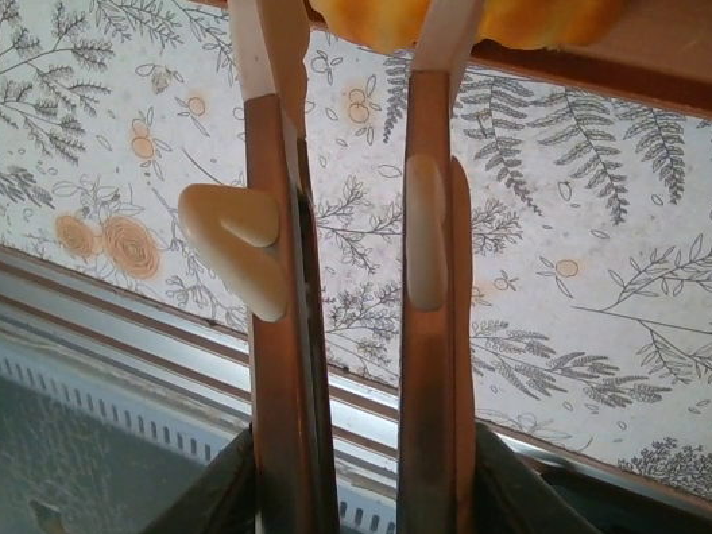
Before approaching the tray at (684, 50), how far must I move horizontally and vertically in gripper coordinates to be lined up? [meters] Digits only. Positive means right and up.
(0.101, 0.061)

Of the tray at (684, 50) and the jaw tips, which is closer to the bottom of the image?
the jaw tips

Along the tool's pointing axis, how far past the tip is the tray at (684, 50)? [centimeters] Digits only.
10.5

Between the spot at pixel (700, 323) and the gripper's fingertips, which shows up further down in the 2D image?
the gripper's fingertips

